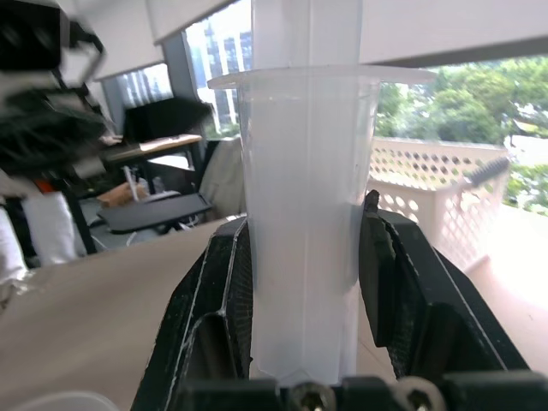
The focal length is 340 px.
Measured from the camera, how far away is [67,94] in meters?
0.179

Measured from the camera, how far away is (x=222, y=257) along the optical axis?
0.076m

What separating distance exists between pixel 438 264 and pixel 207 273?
1.82 inches

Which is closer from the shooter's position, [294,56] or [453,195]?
[294,56]

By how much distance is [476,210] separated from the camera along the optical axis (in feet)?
1.080

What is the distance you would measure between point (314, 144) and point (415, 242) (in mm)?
31

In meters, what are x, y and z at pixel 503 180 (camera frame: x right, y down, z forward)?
(0.237, -0.025, 0.338)

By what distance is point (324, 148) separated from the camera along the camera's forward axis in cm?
7.8

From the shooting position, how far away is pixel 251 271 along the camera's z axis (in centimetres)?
9.4

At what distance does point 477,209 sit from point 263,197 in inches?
12.59

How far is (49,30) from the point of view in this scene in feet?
0.594

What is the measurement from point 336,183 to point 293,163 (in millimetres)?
11

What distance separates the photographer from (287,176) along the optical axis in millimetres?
81

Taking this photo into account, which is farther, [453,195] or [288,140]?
[453,195]

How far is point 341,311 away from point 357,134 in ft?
0.158

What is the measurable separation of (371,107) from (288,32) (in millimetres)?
26

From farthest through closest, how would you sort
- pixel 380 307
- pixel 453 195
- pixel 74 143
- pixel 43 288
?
pixel 43 288 > pixel 453 195 > pixel 74 143 > pixel 380 307

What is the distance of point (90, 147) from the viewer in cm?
17.9

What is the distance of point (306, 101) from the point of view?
0.246 ft

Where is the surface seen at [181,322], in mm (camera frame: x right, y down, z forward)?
(-16, 21, 61)

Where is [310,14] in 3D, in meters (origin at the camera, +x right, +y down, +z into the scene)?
(0.009, -0.042, 0.074)

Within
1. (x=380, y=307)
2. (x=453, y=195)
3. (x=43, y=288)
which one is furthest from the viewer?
(x=43, y=288)

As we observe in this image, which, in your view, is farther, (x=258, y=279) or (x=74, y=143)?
(x=74, y=143)
